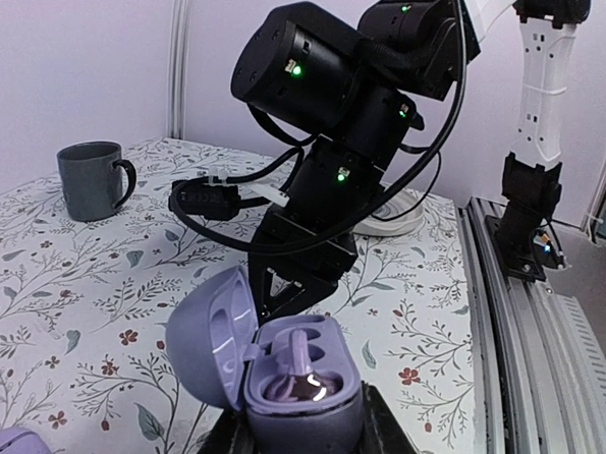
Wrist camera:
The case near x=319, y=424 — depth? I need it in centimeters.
6.3 centimeters
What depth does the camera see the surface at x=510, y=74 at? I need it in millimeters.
554 millimeters
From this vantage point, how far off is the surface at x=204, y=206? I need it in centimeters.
24.5 centimeters
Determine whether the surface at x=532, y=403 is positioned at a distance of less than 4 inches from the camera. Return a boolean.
false
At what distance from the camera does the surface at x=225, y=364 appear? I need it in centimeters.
6.9 centimeters
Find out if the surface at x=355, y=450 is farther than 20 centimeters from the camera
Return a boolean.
false
